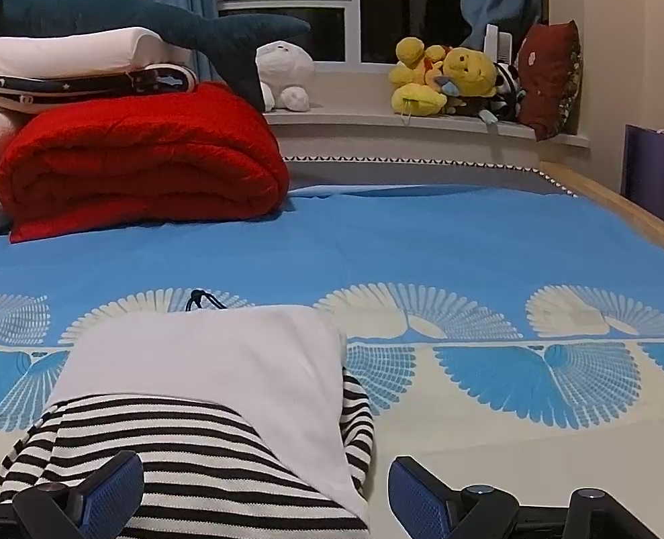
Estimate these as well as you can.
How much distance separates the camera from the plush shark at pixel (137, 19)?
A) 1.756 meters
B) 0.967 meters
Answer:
B
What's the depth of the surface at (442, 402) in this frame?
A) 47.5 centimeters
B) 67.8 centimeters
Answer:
A
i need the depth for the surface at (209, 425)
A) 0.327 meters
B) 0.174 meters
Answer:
A
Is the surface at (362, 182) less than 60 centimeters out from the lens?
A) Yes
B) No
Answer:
B
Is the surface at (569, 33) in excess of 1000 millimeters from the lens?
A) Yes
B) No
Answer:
A
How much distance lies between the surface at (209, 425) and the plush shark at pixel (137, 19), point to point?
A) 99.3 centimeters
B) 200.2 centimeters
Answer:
A
